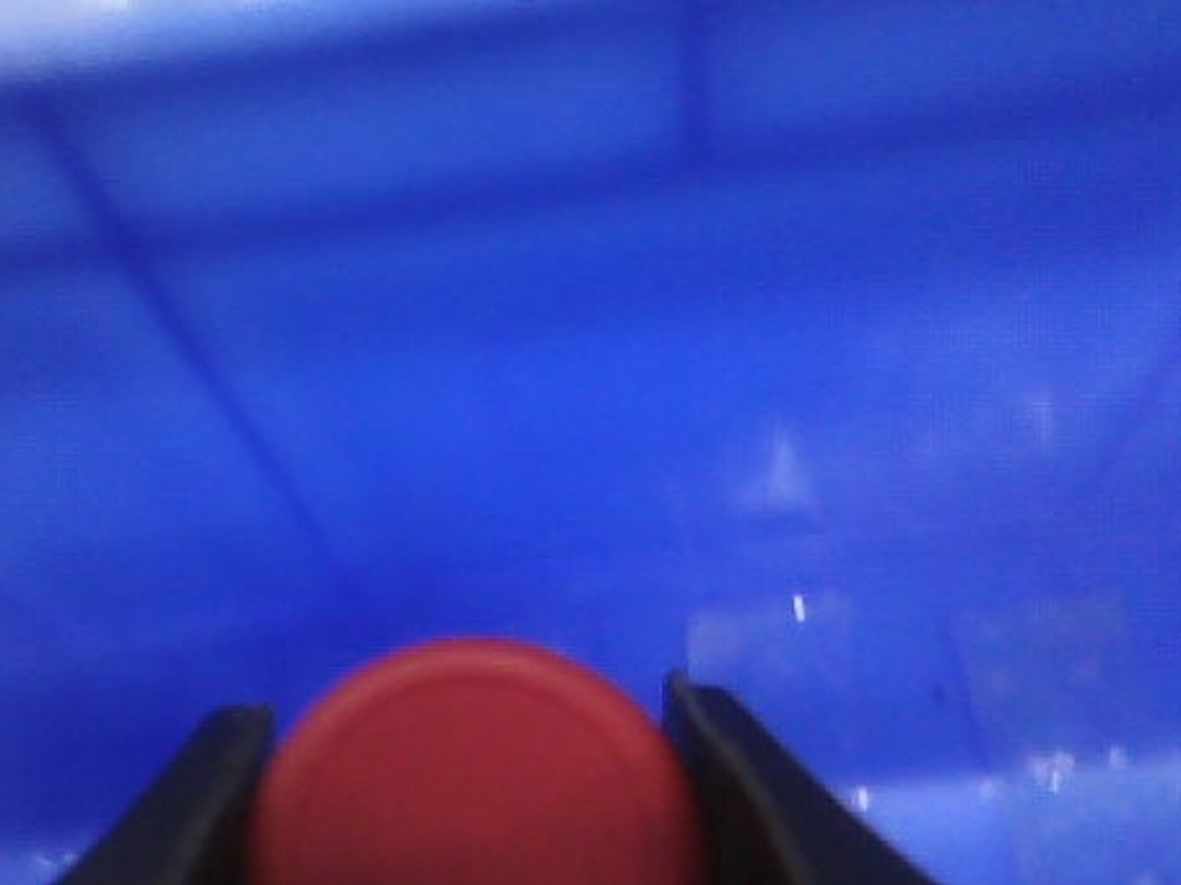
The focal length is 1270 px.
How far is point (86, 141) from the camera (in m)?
0.149
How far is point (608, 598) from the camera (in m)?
0.260
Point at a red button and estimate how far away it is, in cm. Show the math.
Location: (478, 849)
Edge pixels: (250, 868), (702, 868)
Apparent span = 702 - 250 = 452 px
Real span ~ 3.5 cm
Depth = focal length * real span / apparent span = 1270 * 3.5 / 452 = 9.8 cm
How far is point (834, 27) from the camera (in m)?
0.141
